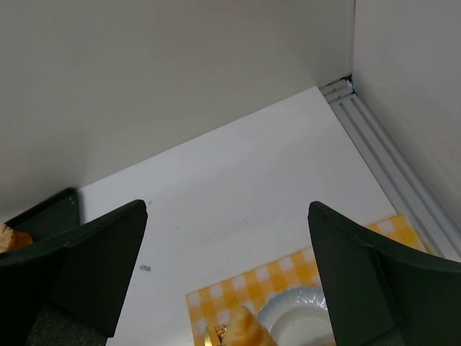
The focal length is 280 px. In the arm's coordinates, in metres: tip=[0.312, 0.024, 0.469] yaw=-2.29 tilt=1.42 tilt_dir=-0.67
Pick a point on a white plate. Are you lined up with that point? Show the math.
White plate: at (295, 317)
Where the gripper would land if lowered straight down: (314, 298)
Gap right in the picture ≈ -0.039 m
Gap up in the picture ≈ -0.028 m
Picture right, in the arm's axes = (cos(yaw), sin(yaw)) = (cos(-2.29), sin(-2.29)) = (-0.659, -0.752)
Picture up, in the arm's axes = (-sin(yaw), cos(yaw)) = (0.752, -0.659)
Move = gap right * picture right + gap up * picture up = -0.039 * (-0.659, -0.752) + (-0.028) * (0.752, -0.659) = (0.005, 0.048) m
New position = tip + move = (0.312, 0.024) + (0.005, 0.048) = (0.317, 0.072) m
Distance to move = sqrt(0.005^2 + 0.048^2) = 0.048 m
Lined up (within 0.02 m)? 0.048 >= 0.02, so no
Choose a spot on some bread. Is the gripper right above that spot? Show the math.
Bread: at (245, 331)
Where the gripper would land if lowered straight down: (314, 298)
Gap right in the picture ≈ -0.060 m
Gap up in the picture ≈ -0.053 m
Picture right, in the arm's axes = (cos(yaw), sin(yaw)) = (cos(-2.29), sin(-2.29)) = (-0.659, -0.752)
Picture up, in the arm's axes = (-sin(yaw), cos(yaw)) = (0.752, -0.659)
Move = gap right * picture right + gap up * picture up = -0.060 * (-0.659, -0.752) + (-0.053) * (0.752, -0.659) = (0.000, 0.080) m
New position = tip + move = (0.312, 0.024) + (0.000, 0.080) = (0.312, 0.104) m
Distance to move = sqrt(0.000^2 + 0.080^2) = 0.080 m
Lined up (within 0.02 m)? 0.080 >= 0.02, so no
